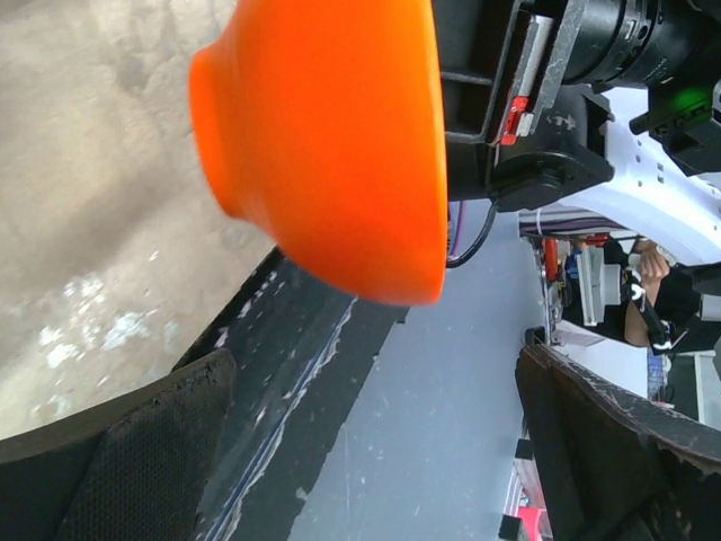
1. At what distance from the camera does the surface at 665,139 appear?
~246mm.
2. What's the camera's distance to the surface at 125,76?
~202mm.
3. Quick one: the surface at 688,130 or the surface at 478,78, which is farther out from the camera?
The surface at 688,130.
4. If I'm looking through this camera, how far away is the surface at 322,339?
~299mm.
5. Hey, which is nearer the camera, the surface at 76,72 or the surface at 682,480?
The surface at 682,480.
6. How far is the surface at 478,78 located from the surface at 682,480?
~156mm.
